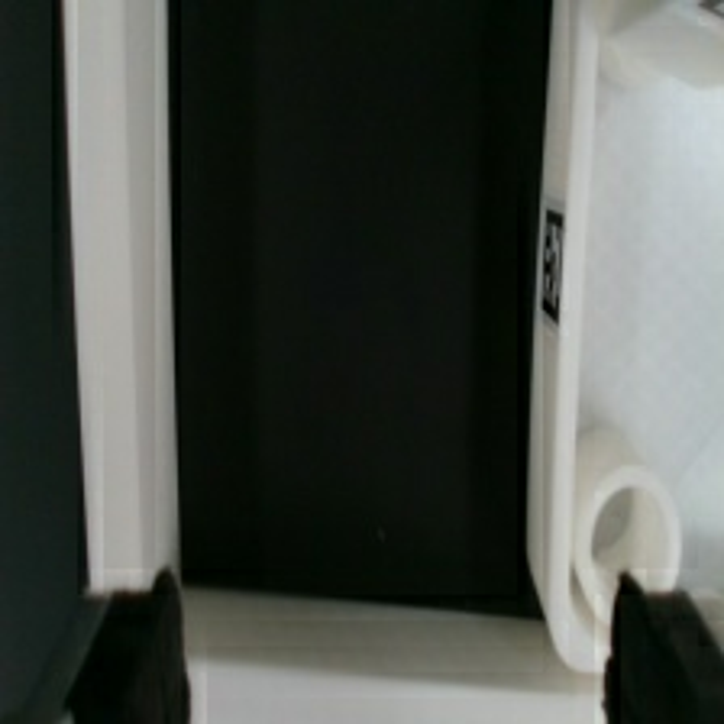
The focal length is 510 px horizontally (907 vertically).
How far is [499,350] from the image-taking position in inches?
7.65

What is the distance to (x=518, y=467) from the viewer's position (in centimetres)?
19.8

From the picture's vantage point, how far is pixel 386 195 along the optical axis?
19.1 centimetres

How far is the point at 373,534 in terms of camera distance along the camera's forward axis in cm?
20.7

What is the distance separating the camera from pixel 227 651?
7.32 inches

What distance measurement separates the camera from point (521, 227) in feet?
0.618

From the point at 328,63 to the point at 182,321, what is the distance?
0.081 m

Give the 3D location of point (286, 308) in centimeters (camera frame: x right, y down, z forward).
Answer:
(-3.2, -1.0, 19.9)

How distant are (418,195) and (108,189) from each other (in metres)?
0.108

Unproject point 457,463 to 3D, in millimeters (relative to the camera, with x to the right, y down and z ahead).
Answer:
(36, 24, 201)

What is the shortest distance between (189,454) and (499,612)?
0.130 meters

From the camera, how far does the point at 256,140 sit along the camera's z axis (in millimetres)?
193

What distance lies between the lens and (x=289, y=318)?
7.86 inches

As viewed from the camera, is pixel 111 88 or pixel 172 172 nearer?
pixel 111 88

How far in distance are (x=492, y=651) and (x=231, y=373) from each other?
0.385 feet

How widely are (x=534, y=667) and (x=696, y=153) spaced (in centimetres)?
11.7

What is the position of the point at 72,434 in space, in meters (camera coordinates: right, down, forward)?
(-0.121, 0.018, 0.211)

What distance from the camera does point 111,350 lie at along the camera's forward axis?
7.05 inches

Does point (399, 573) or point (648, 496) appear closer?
point (648, 496)

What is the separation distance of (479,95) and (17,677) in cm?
24.2
